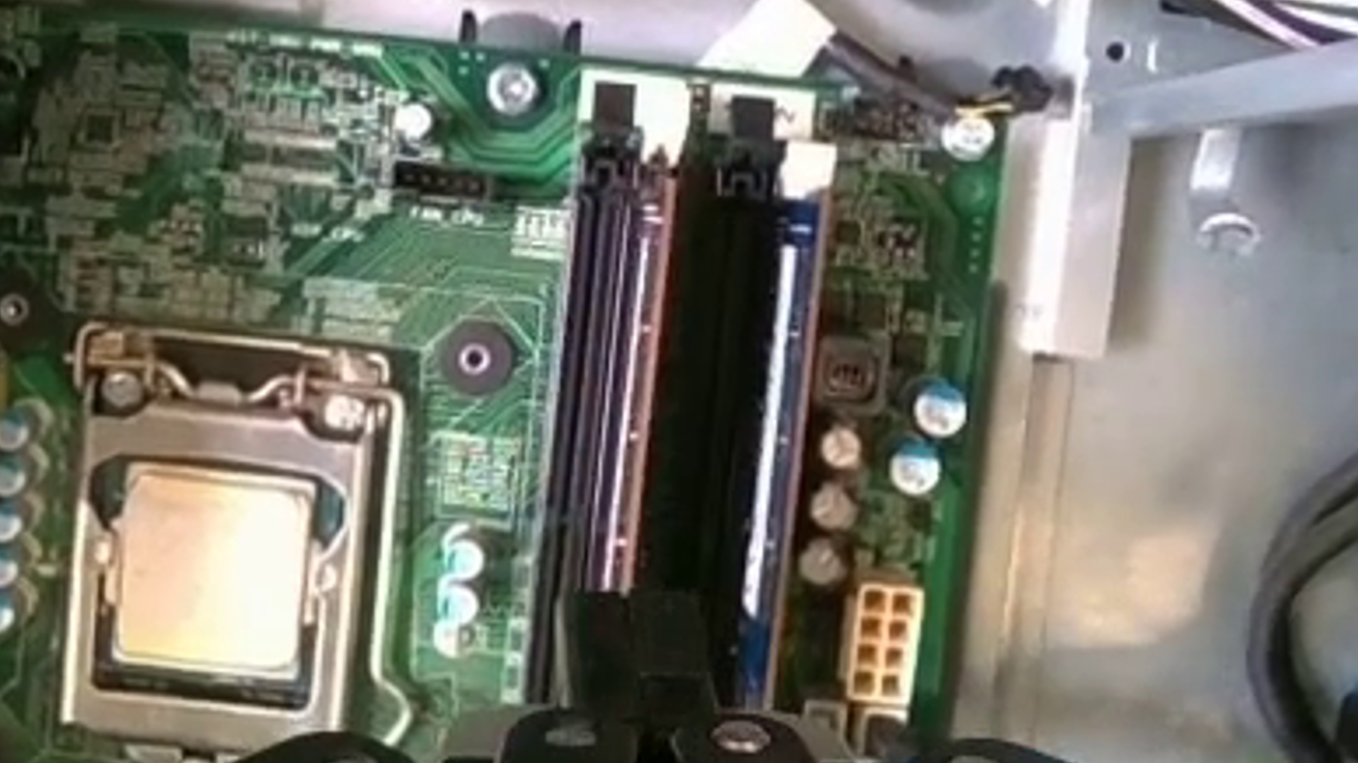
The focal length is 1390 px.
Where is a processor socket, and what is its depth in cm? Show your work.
Location: (232, 505)
Edge pixels: (209, 752), (244, 337)
Size in pixels = √((244 − 209)² + (752 − 337)²) = 416 px
Real size ≈ 6.8 cm
Distance = focal length × real size ÷ size in pixels = 1390 × 6.8 ÷ 416 = 22.7 cm
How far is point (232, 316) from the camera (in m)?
0.223
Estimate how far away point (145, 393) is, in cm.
22.1
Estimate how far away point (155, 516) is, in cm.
22.0
